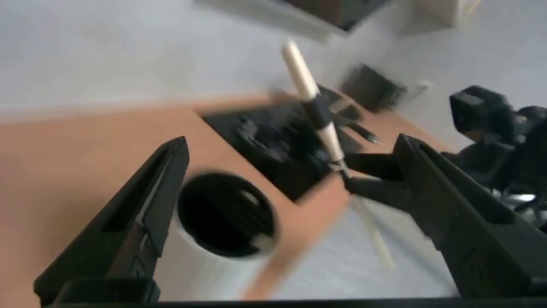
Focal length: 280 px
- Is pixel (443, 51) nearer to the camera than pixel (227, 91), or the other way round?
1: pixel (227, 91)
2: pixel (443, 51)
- 1
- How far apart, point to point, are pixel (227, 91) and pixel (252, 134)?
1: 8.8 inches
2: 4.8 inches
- 1
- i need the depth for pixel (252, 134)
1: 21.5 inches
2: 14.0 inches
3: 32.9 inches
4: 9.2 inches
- 3
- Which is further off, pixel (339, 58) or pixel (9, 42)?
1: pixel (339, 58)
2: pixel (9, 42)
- 1
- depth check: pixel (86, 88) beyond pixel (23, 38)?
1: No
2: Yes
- 2
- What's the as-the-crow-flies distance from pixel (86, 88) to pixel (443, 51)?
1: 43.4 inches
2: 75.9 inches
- 2
